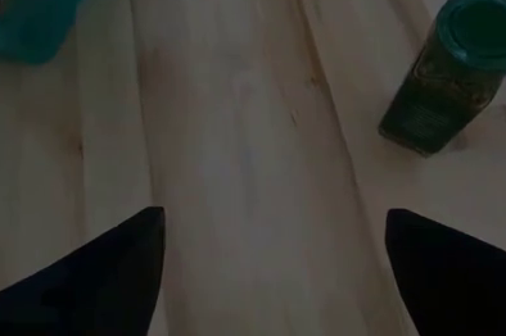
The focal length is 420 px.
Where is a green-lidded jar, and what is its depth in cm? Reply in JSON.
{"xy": [480, 41], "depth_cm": 19.2}
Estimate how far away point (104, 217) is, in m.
0.287
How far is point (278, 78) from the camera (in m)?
0.314
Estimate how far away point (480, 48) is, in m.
0.191
